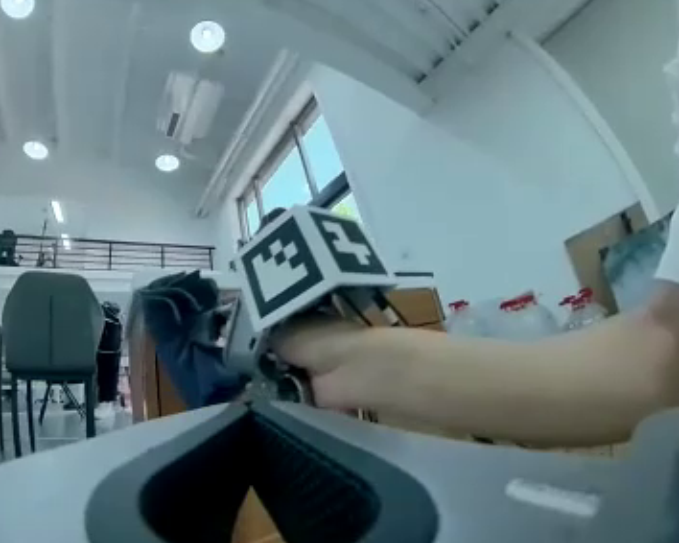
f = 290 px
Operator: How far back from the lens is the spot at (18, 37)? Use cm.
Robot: 209.7
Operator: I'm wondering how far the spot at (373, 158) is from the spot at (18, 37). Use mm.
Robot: 6630
